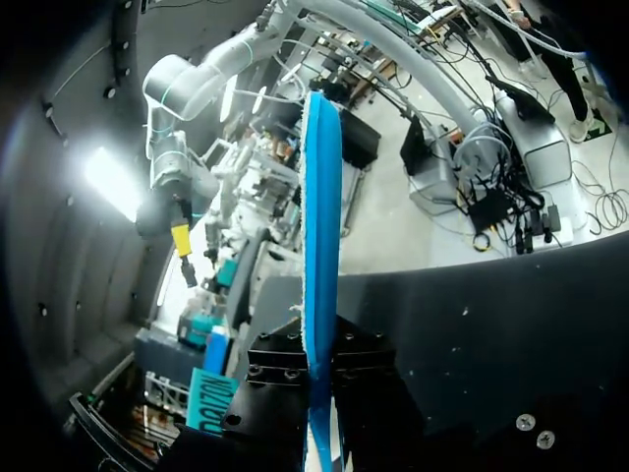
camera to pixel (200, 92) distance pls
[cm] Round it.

31 cm

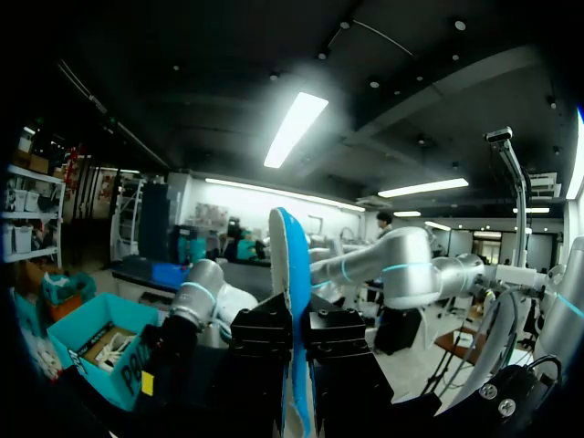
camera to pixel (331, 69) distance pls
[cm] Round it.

160 cm

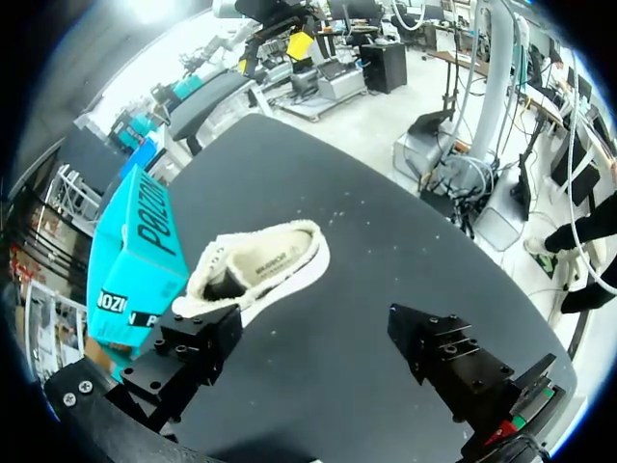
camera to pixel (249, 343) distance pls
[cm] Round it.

26 cm

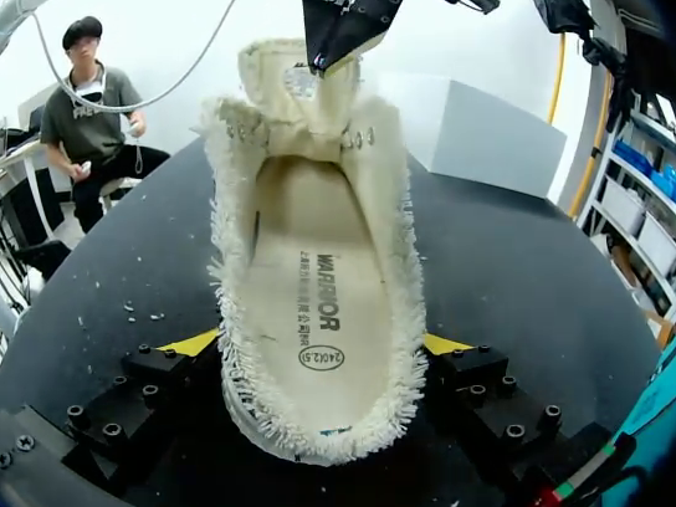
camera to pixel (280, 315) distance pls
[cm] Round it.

11 cm

